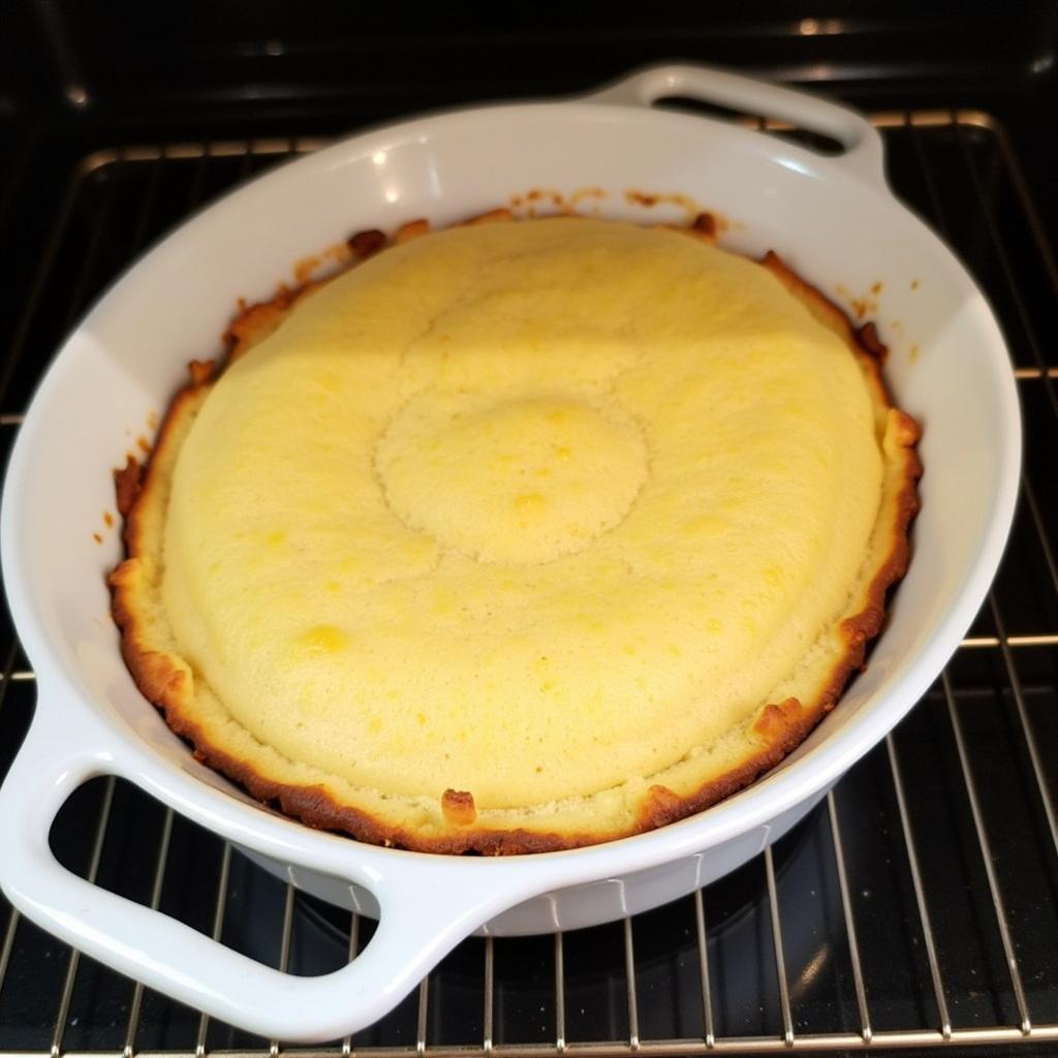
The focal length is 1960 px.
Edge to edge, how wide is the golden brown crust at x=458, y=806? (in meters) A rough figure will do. 0.21 m.
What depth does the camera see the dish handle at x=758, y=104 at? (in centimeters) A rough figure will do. 61 cm.
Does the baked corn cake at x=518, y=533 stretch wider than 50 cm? No.
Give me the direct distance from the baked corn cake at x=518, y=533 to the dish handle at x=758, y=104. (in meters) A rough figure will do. 0.17 m.
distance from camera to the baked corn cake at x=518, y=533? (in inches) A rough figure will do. 21 in.
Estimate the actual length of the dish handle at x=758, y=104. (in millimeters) 93 mm.
